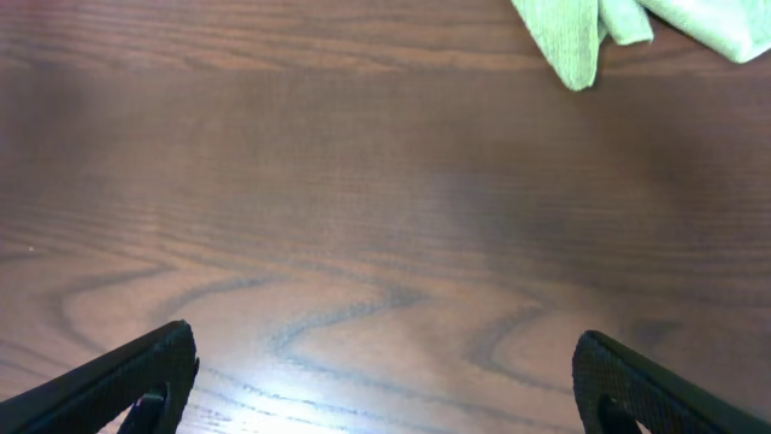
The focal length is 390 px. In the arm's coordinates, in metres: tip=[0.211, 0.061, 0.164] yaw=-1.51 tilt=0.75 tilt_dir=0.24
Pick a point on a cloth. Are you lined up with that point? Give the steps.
Cloth: pixel (569, 24)
Going straight down, the gripper lands at: (423, 347)
Offset right in the picture ≈ 0.109 m
Offset up in the picture ≈ 0.218 m
Picture right, in the arm's axes = (cos(yaw), sin(yaw)) = (cos(-1.51), sin(-1.51)) = (0.061, -0.998)
Picture up, in the arm's axes = (-sin(yaw), cos(yaw)) = (0.998, 0.061)
Move = offset right × picture right + offset up × picture up = 0.109 × (0.061, -0.998) + 0.218 × (0.998, 0.061) = (0.224, -0.095) m
Goal = tip + move = (0.211, 0.061) + (0.224, -0.095) = (0.435, -0.034) m
Distance to move = √(0.224² + (-0.095)²) = 0.243 m
Lined up (within 0.02 m)? 0.243 ≥ 0.02, so no
